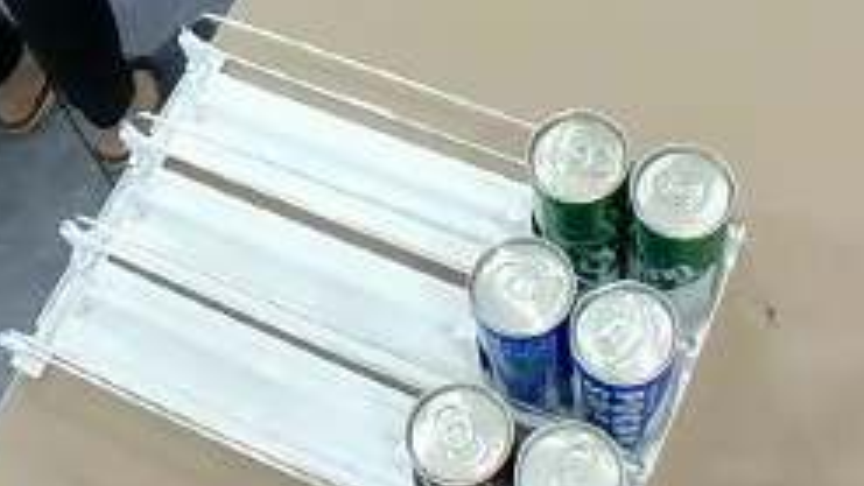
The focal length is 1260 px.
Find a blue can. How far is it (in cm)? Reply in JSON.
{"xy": [526, 281], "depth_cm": 59.0}
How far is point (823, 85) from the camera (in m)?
0.785
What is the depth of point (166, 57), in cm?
189.2
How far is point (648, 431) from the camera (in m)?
0.647
